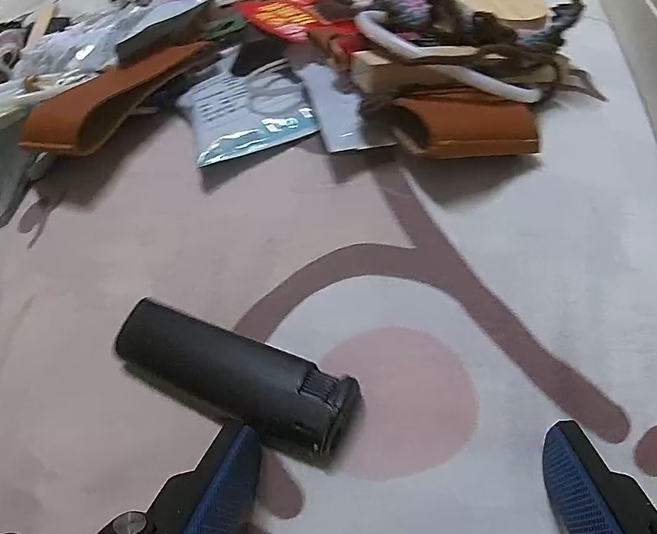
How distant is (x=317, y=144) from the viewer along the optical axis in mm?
182

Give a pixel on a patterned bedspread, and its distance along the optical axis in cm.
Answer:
(399,253), 14.4 cm

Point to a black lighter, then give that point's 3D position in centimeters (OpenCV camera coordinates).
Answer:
[238, 375], at (-2.4, 2.8, 12.2)

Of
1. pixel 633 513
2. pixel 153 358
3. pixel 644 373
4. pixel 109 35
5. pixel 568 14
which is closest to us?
pixel 633 513

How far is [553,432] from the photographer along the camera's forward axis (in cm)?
9.5

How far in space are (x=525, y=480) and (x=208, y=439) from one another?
84mm

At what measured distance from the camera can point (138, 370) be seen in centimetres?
13.9

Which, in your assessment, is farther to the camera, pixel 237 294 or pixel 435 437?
pixel 237 294

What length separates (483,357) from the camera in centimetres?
11.8

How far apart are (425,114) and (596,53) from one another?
0.138 meters

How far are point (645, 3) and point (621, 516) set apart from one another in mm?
209

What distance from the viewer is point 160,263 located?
164mm

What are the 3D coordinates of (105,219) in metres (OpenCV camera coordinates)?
(-0.096, -0.021, 0.187)

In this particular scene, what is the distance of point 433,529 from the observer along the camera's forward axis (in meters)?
0.095

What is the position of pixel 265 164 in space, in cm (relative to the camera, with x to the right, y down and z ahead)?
(-2.5, -4.0, 18.2)

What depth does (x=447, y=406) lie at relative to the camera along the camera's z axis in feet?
0.370

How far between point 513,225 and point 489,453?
7.4cm

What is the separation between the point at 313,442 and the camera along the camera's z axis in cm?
11.0

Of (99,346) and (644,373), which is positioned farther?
(99,346)
